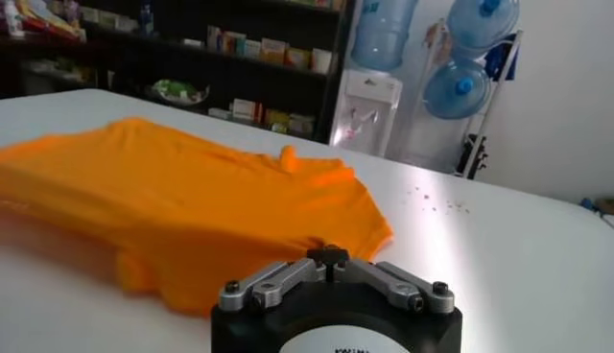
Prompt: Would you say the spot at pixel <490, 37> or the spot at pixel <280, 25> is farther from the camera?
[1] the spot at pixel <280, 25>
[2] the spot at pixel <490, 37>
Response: 1

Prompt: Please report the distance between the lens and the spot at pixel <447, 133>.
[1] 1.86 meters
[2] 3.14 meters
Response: 1

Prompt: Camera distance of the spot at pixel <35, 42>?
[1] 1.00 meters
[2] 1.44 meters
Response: 2

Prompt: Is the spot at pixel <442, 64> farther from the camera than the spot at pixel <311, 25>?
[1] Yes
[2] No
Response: 2

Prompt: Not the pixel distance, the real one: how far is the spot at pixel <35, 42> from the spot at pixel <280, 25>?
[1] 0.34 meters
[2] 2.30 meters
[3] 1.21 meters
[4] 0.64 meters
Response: 3

